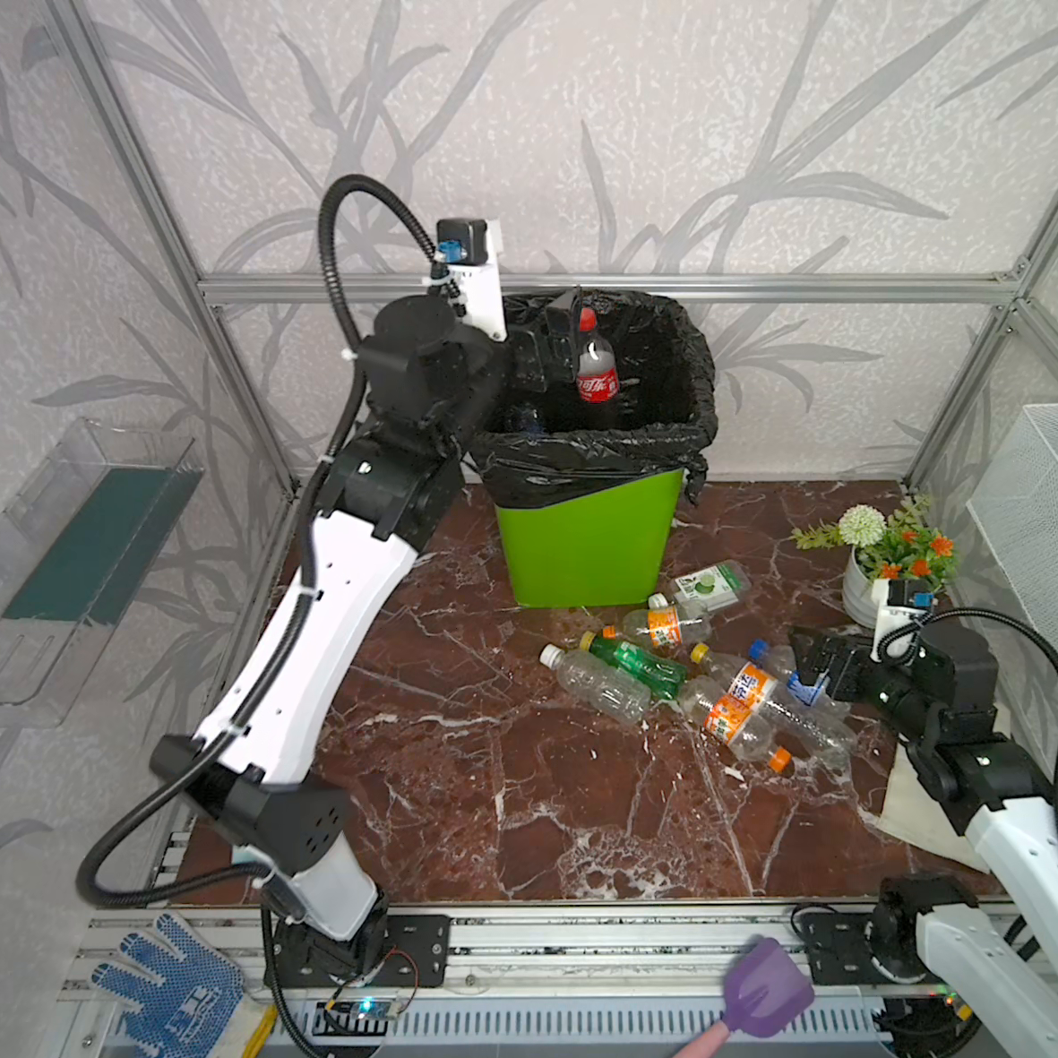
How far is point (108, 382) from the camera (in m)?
0.813
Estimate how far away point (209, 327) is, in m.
0.992
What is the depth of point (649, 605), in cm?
104.4
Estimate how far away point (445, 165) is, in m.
0.864
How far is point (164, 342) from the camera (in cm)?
92.5
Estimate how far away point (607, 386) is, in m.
0.969
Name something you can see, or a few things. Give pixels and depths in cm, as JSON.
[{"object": "green sprite bottle yellow cap", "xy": [663, 675], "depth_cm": 91.6}, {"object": "long clear bottle white cap", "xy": [587, 675], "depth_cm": 92.1}, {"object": "white pot artificial flowers", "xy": [901, 546], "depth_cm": 95.8}, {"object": "green plastic trash bin", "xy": [604, 544], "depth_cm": 94.5}, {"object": "clear bottle blue cap", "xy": [781, 696], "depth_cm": 91.5}]
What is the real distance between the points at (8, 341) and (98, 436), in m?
0.136
